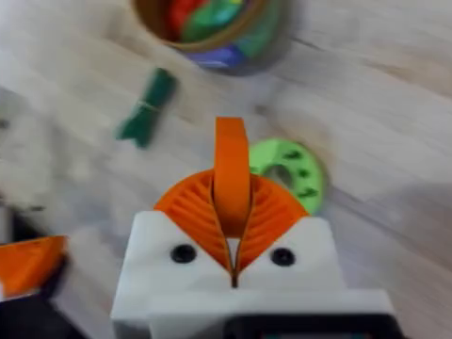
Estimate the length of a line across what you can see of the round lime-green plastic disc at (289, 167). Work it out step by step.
True size ≈ 8.3 cm
Endpoints: (256, 144), (324, 192)
Size in the image = sqrt((324 - 256)^2 + (192 - 144)^2) = 83 px
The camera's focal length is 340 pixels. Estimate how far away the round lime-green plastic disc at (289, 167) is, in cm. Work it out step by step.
Depth = focal length * true size / size in the image = 340 * 8.3 / 83 = 34.0 cm
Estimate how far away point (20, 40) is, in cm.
52.4
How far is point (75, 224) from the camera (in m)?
0.47
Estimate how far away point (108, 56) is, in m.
0.46
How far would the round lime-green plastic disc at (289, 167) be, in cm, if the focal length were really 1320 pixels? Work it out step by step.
Depth = focal length * true size / size in the image = 1320 * 8.3 / 83 = 132.0 cm
